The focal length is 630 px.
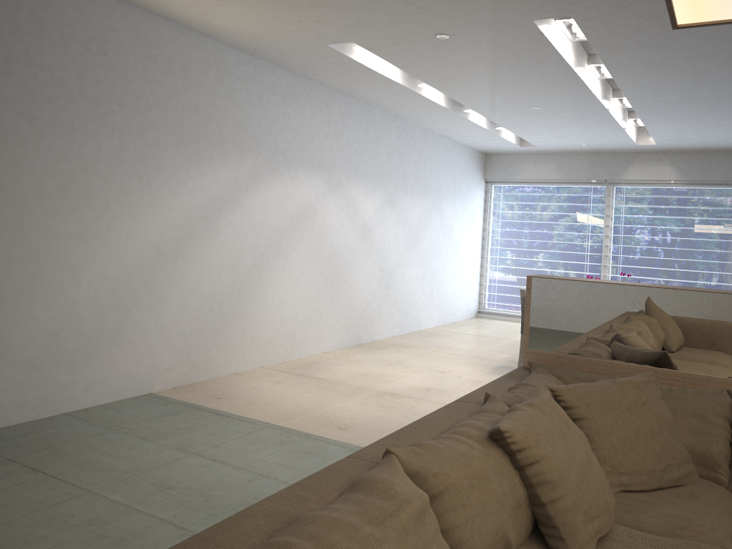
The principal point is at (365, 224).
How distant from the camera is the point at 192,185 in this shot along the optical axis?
4.48 meters

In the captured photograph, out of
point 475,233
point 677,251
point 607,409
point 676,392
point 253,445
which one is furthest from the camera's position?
point 475,233

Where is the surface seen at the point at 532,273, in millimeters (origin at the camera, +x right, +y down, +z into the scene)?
(2485, 724, 9408)

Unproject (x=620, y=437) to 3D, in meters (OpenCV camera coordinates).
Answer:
(0.81, 0.67, 2.00)

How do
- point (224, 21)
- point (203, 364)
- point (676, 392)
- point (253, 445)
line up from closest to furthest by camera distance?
1. point (676, 392)
2. point (253, 445)
3. point (224, 21)
4. point (203, 364)

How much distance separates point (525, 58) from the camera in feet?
15.1

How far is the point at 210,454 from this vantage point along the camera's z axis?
3168 millimetres

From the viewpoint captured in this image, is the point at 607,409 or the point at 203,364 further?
the point at 203,364

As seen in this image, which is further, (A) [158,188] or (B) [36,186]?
(A) [158,188]

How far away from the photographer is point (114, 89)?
389 cm

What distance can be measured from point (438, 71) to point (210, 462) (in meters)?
3.41

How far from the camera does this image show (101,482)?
2746 millimetres

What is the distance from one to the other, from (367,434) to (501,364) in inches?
106

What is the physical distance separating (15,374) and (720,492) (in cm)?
335

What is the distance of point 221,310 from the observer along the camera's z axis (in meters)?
4.80

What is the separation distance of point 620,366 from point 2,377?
10.1ft

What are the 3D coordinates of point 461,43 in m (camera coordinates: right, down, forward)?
(0.66, -1.25, 4.36)

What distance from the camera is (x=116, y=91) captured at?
390 cm

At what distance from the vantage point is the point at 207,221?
4627 millimetres

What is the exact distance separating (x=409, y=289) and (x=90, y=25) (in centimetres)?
485

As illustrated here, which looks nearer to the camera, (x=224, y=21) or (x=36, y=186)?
(x=36, y=186)

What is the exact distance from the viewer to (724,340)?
240 centimetres

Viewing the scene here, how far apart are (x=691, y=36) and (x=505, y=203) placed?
19.0 feet
